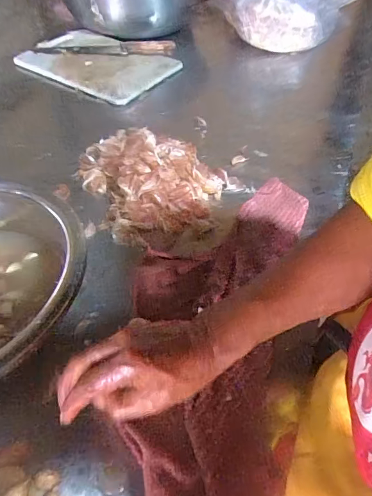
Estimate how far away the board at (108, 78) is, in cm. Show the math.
Edge pixels: (13, 61), (183, 67)
Real size ≈ 41.1 cm
Size in the image = √((183 − 13)² + (67 − 61)²) = 170 px
Focal length ≈ 390 px
Distance = focal length × real size / size in the image = 390 × 41.1 / 170 = 94.3 cm
